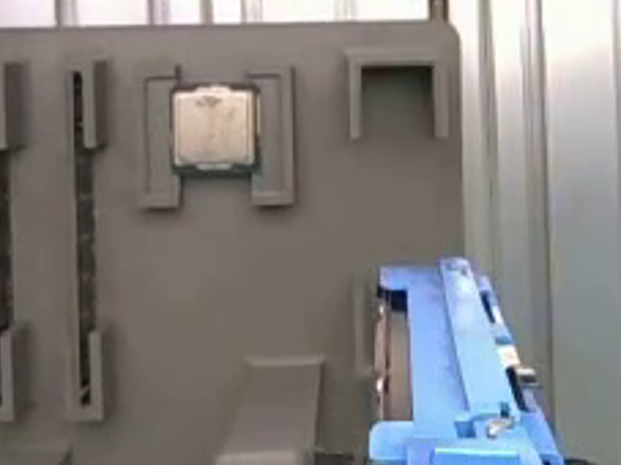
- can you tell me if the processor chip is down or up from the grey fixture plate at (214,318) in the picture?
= up
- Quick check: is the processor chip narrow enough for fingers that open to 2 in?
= Yes
